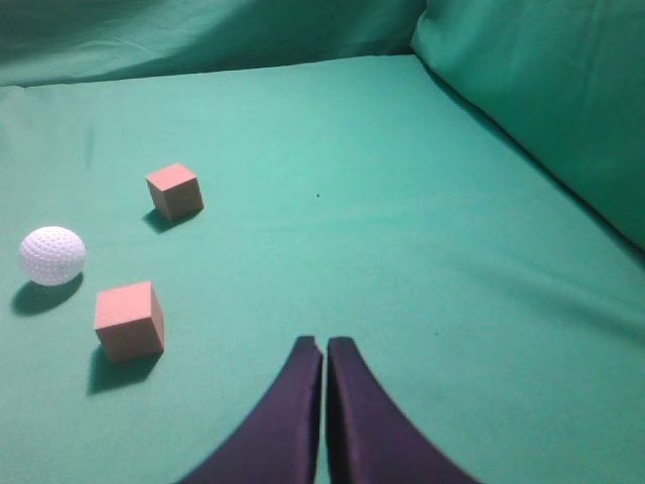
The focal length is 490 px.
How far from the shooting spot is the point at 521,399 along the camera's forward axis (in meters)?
0.251

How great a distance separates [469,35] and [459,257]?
0.912 feet

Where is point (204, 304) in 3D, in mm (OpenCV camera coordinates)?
(-78, 52, 321)

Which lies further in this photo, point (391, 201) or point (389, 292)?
point (391, 201)

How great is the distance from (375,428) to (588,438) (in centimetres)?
20.6

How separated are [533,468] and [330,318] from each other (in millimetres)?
131

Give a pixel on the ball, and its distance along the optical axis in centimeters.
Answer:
[50, 255], 32.2 centimeters

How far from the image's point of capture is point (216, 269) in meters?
0.346

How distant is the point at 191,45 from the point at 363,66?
0.229 meters

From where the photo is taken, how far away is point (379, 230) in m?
0.370

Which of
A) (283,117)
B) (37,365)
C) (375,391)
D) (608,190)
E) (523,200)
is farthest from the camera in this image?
(283,117)

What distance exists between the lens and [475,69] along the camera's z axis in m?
0.499

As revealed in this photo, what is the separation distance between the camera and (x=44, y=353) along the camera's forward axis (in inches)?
11.70

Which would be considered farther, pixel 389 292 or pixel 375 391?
pixel 389 292

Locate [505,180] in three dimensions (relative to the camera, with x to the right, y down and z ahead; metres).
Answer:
(0.149, -0.035, 0.410)

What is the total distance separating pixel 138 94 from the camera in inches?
24.43

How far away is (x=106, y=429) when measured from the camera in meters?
0.254

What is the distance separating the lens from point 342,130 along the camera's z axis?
505 mm
